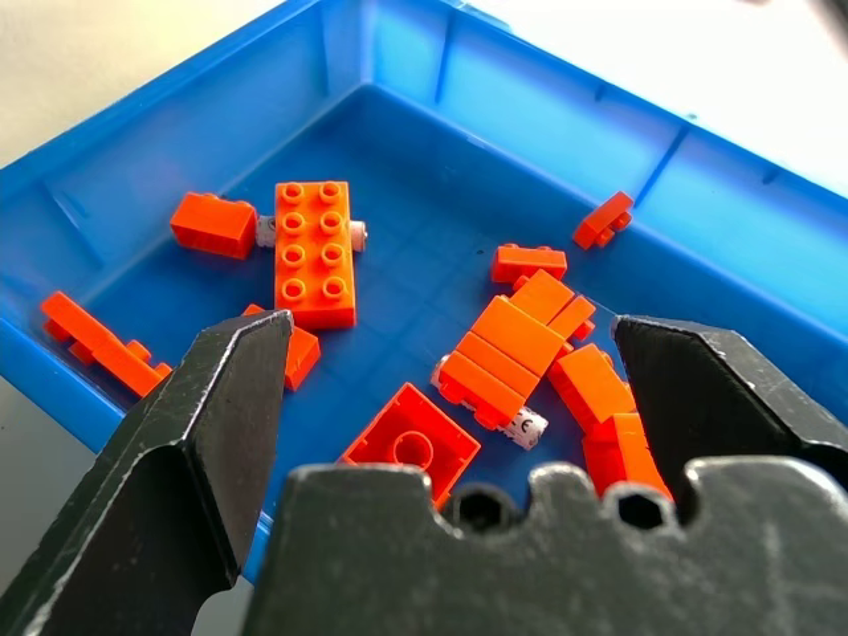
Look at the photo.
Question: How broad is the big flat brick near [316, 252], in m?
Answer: Around 0.029 m across.

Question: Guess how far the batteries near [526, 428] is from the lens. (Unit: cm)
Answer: 18.5 cm from the camera.

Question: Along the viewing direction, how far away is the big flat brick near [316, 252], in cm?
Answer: 20.2 cm or so.

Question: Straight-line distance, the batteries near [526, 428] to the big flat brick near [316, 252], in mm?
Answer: Approximately 102 mm.

